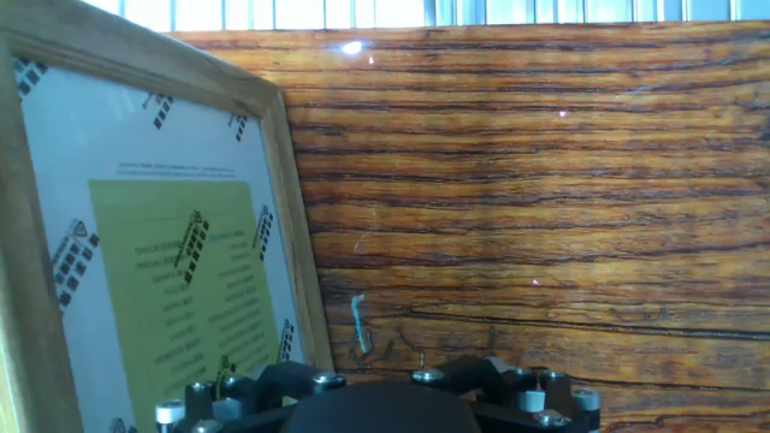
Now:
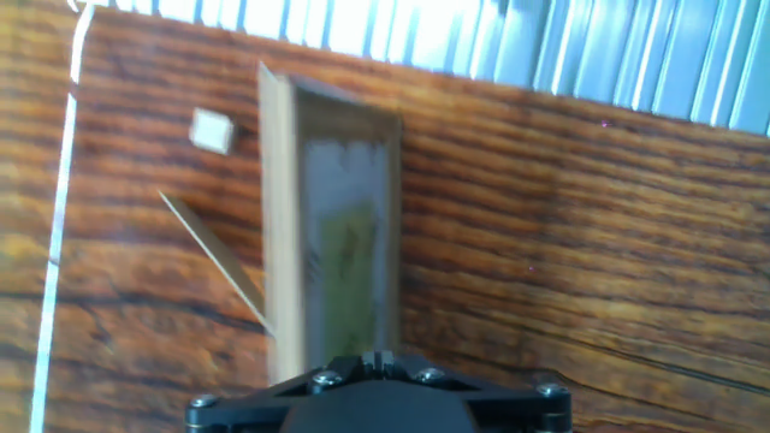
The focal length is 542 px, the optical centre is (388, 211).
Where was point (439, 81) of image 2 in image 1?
[320, 40]
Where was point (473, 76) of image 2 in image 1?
[360, 26]
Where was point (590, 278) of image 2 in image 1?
[559, 239]
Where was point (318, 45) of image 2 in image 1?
[167, 30]
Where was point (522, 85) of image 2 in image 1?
[422, 26]
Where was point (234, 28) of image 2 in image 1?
hidden
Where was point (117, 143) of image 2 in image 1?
out of view
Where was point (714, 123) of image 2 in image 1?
[663, 18]
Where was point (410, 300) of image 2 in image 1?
[340, 314]
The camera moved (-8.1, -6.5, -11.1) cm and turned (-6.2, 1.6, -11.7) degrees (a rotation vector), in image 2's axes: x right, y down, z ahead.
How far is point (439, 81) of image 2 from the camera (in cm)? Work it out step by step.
Same point in image 1: (320, 40)
Lens distortion: small
Corrected for the turn = (320, 40) rotated by (6.2, -1.6, 11.7) degrees = (345, -40)
Parallax in y = -40 - 81 = -121 px
Pixels from centre = -40 - 211 = -251 px
Depth = (focal length · move down - pixels from centre · move ahead) / parallax = (542 · (-6.5) - (-251) · (-11.1)) / (-121) = (-3523 - 2786.1) / (-121) = -6309.1 / (-121) = 52.1 cm
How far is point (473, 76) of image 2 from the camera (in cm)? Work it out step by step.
Same point in image 1: (360, 26)
Lens distortion: small
Corrected for the turn = (360, 26) rotated by (6.2, -1.6, 11.7) degrees = (389, -46)
Parallax in y = -46 - 76 = -122 px
Pixels from centre = -46 - 211 = -257 px
Depth = (focal length · move down - pixels from centre · move ahead) / parallax = (542 · (-6.5) - (-257) · (-11.1)) / (-122) = (-3523 - 2852.7) / (-122) = -6375.7 / (-122) = 52.3 cm
